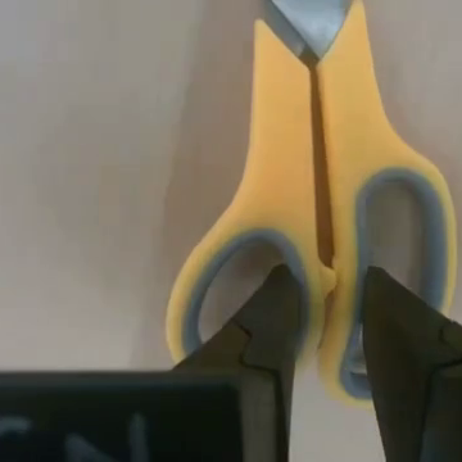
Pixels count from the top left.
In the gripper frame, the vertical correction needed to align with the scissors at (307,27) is 66 millimetres up.
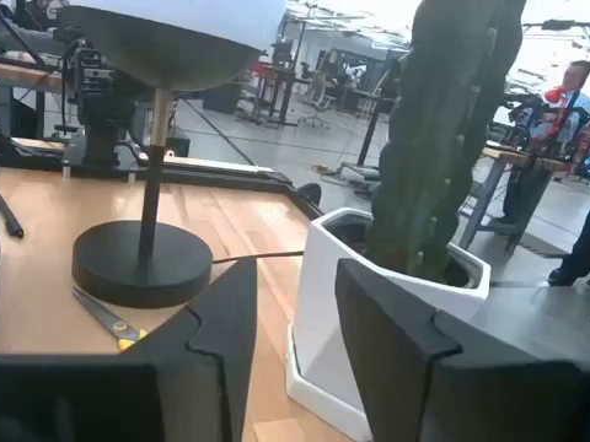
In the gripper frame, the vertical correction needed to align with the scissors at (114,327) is 159 millimetres down.
